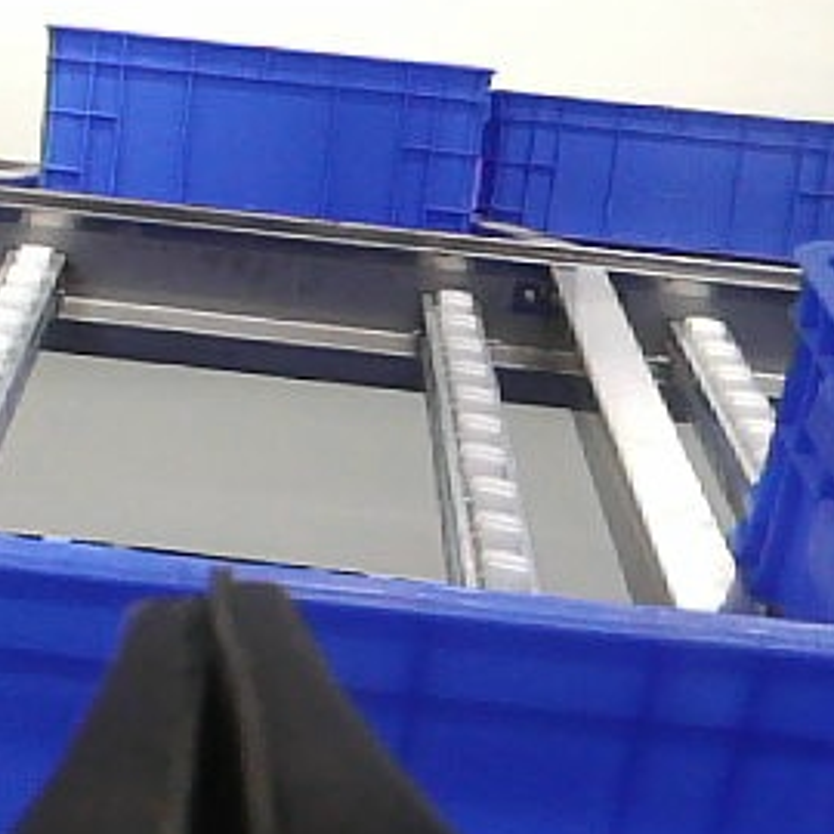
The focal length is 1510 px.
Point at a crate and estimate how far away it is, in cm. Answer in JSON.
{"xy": [353, 140], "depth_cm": 130.3}
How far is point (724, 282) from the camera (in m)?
0.988
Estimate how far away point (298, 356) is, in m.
1.030
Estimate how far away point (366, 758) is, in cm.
8.8
